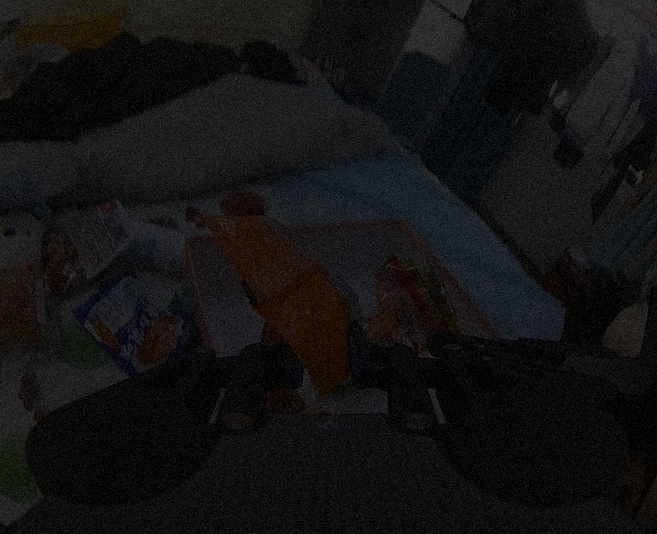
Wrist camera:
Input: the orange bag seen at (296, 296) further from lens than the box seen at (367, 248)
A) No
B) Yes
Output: A
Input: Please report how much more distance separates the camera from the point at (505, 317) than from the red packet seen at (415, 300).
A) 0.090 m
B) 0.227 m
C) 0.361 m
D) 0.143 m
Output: C
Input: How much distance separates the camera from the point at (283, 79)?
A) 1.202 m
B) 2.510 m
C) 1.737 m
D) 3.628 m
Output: A
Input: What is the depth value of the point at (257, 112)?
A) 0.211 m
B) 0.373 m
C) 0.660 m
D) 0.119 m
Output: C
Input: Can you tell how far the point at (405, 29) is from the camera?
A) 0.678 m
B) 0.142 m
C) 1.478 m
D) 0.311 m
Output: C
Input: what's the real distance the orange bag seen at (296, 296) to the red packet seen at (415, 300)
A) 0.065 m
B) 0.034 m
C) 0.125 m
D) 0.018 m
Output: C
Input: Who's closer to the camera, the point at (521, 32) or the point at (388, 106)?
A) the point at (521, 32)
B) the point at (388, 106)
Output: A
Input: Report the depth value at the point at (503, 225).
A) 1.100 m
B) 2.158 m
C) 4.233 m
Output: B
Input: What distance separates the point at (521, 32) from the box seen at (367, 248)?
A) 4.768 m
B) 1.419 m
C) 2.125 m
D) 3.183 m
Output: B
